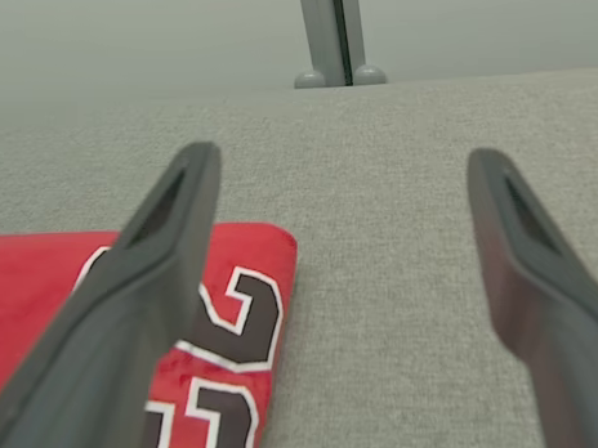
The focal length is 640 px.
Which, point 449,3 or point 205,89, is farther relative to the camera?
point 205,89

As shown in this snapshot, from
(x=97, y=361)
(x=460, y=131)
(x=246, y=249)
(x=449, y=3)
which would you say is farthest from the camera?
(x=449, y=3)

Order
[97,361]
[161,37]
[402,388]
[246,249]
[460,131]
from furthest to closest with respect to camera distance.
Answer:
1. [161,37]
2. [460,131]
3. [246,249]
4. [402,388]
5. [97,361]

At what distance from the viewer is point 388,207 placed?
0.988 feet

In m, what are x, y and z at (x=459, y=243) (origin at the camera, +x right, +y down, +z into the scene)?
(0.070, 0.008, 0.274)

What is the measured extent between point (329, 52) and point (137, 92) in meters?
0.248

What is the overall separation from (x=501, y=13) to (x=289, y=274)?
508 mm

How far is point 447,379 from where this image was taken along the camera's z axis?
225 mm

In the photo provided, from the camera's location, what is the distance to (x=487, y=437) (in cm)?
20.7

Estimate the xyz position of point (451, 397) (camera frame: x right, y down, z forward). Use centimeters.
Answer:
(5.2, 5.8, 22.0)

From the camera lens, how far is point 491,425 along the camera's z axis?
0.209 m

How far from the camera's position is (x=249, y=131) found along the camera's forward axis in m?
0.394

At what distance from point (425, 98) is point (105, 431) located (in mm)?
356

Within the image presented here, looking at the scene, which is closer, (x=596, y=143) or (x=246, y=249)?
(x=246, y=249)

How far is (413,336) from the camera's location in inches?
9.49

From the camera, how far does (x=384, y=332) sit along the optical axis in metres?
0.245

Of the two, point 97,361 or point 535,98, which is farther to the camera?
point 535,98

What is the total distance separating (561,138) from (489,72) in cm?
38.5

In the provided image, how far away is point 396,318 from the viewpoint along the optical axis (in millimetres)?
249

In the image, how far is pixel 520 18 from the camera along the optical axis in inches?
25.14

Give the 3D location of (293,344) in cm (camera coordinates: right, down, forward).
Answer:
(-0.2, 4.5, 24.9)

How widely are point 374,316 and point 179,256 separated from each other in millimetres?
174

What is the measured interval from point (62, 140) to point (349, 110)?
0.633 feet
